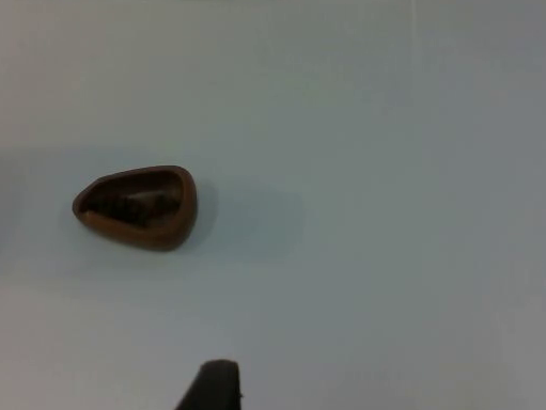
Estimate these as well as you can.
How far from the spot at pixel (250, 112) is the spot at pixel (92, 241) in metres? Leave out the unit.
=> 0.189
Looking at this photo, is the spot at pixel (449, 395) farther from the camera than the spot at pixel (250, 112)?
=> no
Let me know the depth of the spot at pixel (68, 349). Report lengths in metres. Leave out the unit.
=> 0.435
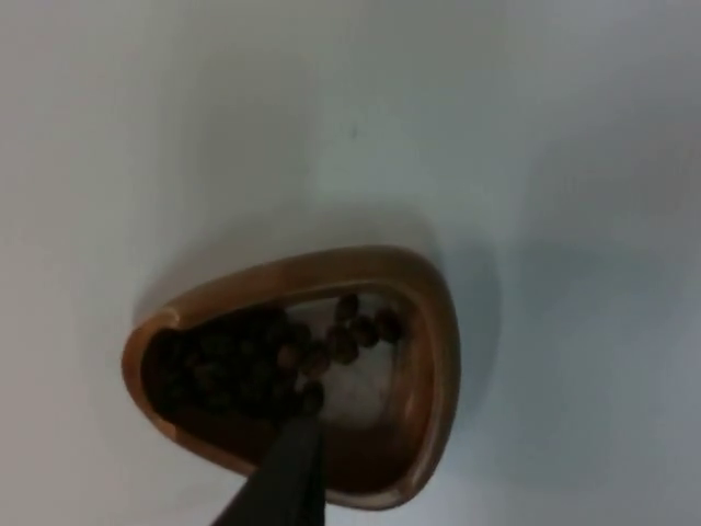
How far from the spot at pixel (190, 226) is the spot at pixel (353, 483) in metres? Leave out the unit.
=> 0.089
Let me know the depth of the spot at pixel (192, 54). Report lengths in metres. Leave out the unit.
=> 0.191
